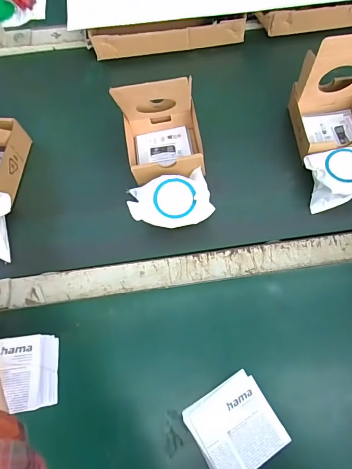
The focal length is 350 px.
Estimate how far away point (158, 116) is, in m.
0.41
